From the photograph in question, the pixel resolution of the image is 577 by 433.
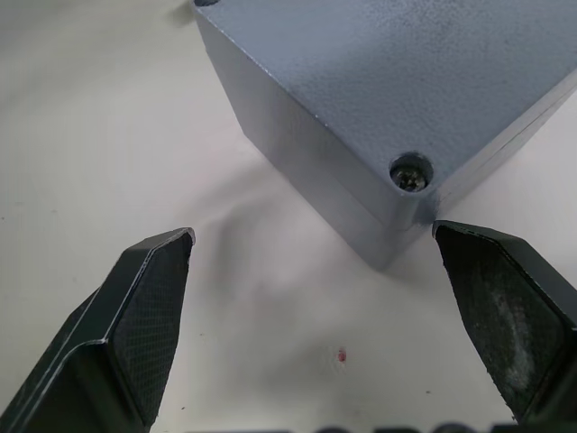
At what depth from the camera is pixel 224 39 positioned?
0.275 feet

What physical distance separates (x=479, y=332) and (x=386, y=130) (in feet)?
0.17

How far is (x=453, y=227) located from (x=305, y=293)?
0.168 ft

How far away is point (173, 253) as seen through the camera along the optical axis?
8.7cm

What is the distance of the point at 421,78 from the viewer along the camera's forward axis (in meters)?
0.07

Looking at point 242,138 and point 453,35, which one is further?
point 242,138

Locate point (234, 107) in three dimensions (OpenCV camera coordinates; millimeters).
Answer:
(-19, -38, 127)

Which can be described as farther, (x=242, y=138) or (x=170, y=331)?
(x=242, y=138)

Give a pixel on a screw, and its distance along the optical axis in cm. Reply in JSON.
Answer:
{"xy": [413, 177], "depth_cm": 6.8}

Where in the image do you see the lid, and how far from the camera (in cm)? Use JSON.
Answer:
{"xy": [388, 81], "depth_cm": 7.4}

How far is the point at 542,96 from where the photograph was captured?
0.07 m

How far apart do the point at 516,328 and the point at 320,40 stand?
7.3cm

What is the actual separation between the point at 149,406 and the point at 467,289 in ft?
0.24

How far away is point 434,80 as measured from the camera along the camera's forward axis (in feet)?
0.24

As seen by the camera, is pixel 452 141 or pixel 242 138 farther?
pixel 242 138

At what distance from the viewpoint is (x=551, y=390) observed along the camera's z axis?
0.200ft

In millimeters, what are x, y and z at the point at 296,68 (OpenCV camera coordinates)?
(1, -32, 77)

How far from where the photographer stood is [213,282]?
0.12 meters

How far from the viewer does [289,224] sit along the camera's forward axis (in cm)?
12.9
